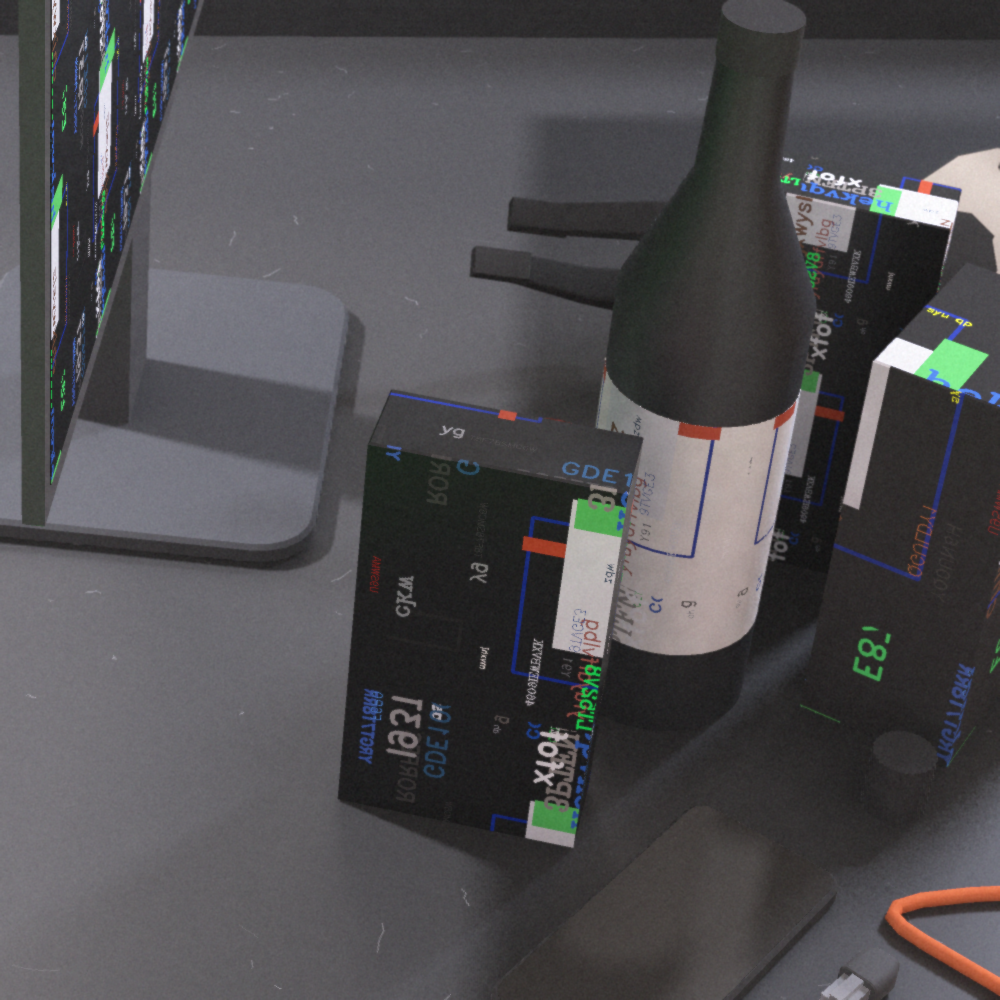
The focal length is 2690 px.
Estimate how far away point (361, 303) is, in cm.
133.7
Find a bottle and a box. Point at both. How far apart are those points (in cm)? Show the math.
Bottle: pixel (709, 388), depth ≈ 99.5 cm
Box: pixel (484, 614), depth ≈ 97.5 cm
Difference across the image ≈ 11.7 cm
Depth difference = 99.5 − 97.5 = 2.0 cm
Distance = √(difference across the image² + depth difference²) = √(11.7² + 2.0²) = 11.9 cm
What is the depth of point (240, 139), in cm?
146.1
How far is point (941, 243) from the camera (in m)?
1.086
